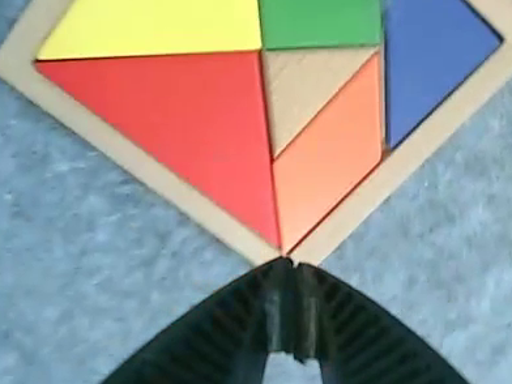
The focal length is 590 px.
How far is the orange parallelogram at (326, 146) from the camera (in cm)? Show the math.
Real span ≈ 2.5 cm
Edges: (306, 127), (361, 179)
Span in the image = √((361 − 306)² + (179 − 127)²) = 76 px
Distance = focal length × real span ÷ span in the image = 590 × 2.5 ÷ 76 = 19.4 cm
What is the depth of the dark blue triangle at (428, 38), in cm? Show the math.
Real span ≈ 3.4 cm
Edges: (385, 38), (500, 38)
Span in the image = 500 − 385 = 115 px
Distance = focal length × real span ÷ span in the image = 590 × 3.4 ÷ 115 = 17.4 cm
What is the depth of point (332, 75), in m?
0.18
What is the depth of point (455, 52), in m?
0.18
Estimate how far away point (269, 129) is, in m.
0.18
